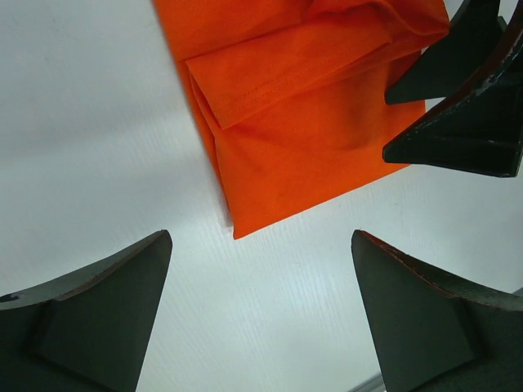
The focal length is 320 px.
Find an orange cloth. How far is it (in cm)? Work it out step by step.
Pixel: (286, 77)
Edge pixels: (196, 119), (445, 33)
Apparent span = sqrt((445 - 196)^2 + (119 - 33)^2) = 263 px
True span ≈ 19.8 cm
Distance = focal length * true span / apparent span = 320 * 19.8 / 263 = 24.1 cm
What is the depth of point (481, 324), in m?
0.06
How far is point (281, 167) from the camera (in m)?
0.27
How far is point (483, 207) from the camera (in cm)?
38.6
